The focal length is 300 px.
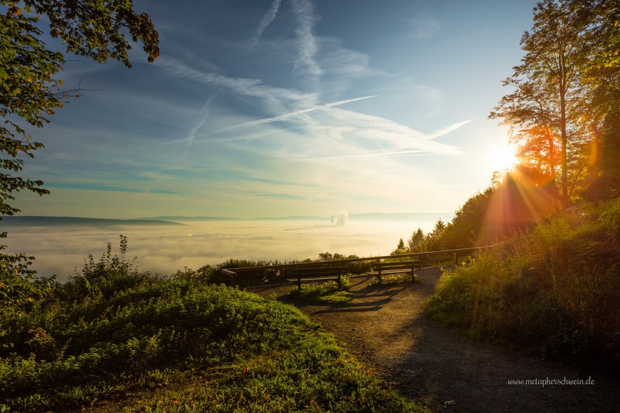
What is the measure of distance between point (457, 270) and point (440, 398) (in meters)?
7.87

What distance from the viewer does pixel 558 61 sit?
2294 cm

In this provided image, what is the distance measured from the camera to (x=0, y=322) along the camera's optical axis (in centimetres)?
801

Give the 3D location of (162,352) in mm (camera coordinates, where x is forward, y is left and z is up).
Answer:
(6840, 3375, -3337)

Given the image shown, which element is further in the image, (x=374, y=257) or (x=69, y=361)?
(x=374, y=257)

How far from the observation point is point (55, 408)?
5.09 metres

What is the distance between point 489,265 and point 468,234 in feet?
59.0

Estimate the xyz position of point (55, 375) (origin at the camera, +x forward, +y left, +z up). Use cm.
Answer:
(587, 499, -332)

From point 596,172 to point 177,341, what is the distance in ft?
103

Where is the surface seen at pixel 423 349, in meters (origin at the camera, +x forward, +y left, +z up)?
(7.25, -2.76, -3.47)

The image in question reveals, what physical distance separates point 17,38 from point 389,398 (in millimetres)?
8752

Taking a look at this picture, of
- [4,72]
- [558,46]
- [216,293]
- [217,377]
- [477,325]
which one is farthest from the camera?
[558,46]

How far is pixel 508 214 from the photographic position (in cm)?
2520

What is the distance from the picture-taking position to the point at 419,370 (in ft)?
20.2

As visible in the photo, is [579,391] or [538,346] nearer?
[579,391]

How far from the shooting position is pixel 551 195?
2522 centimetres

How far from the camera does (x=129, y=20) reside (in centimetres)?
700

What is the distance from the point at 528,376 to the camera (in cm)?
570

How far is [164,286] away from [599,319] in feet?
42.6

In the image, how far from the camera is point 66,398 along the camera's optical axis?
5.28 meters

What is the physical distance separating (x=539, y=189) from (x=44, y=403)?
3216 cm

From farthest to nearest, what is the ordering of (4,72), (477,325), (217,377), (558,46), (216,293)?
1. (558,46)
2. (216,293)
3. (477,325)
4. (217,377)
5. (4,72)

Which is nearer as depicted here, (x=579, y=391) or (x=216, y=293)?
(x=579, y=391)
